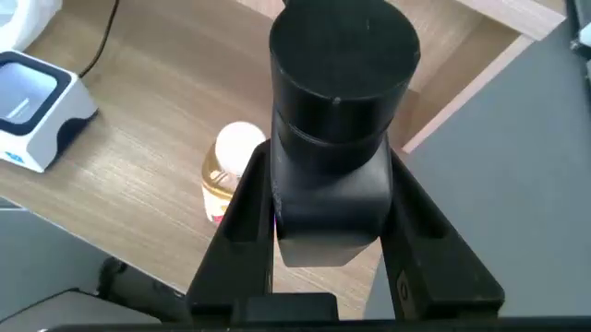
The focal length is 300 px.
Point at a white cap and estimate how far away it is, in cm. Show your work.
Pixel: (241, 136)
Endpoints: (221, 167), (250, 123)
Span in the image = sqrt((250 - 221)^2 + (167 - 123)^2) = 53 px
True span ≈ 4.1 cm
Depth = focal length * true span / span in the image = 300 * 4.1 / 53 = 23.2 cm
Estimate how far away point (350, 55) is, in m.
0.056
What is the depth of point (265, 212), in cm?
9.2
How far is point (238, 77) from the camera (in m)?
0.505
